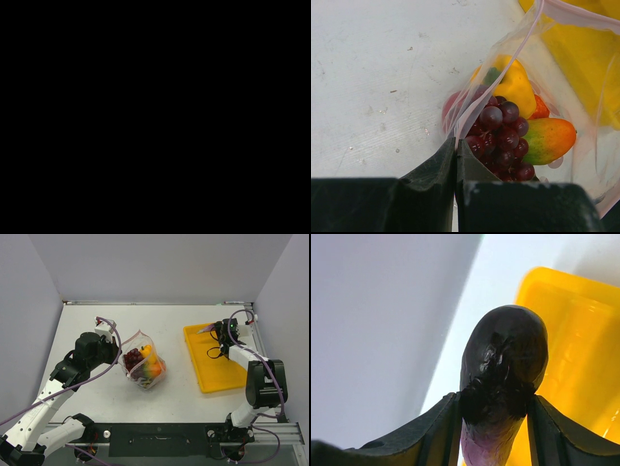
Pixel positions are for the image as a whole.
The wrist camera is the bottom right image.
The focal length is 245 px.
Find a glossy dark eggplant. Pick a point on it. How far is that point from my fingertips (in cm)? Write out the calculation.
Where the fingertips would meet: at (495, 398), depth ≈ 14.9 cm
Glossy dark eggplant: at (505, 352), depth ≈ 11.1 cm
Ahead = object depth - fingertip depth = 11.1 - 14.9 = -3.8 cm
Right of the fingertips ≈ 0.5 cm
Down from the fingertips ≈ -2.6 cm
Total distance = √(ahead² + right² + down²) = √((-3.8)² + 0.5² + (-2.6)²) = 4.6 cm
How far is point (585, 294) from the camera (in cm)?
17.6
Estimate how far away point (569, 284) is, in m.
0.18
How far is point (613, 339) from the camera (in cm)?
21.5
